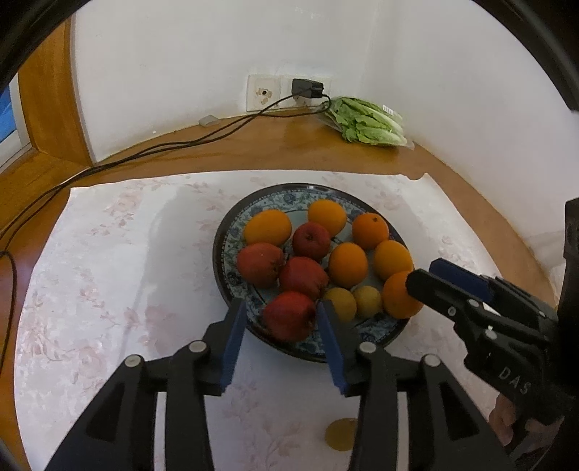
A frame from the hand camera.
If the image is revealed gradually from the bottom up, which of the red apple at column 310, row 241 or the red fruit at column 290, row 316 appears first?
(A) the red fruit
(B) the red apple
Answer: (A) the red fruit
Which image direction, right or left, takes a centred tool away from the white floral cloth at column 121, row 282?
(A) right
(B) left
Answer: (A) right
